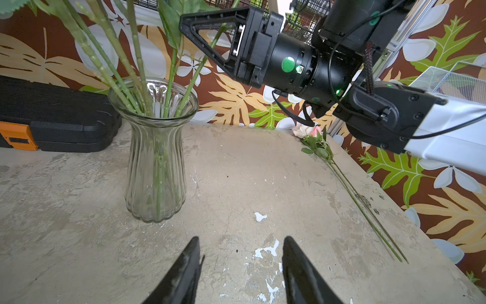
What horizontal direction, left or right, takes the vase @ (156, 184) to the black case @ (73, 120) in this picture? Format: JSON
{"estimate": "left"}

Compared with the black case @ (73, 120), is the vase @ (156, 184) down or up in the picture? Format: JSON
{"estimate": "down"}

Is advancing the gripper 11 inches too little to take its fingertips up to the vase @ (156, 184)? Format: JSON
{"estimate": false}

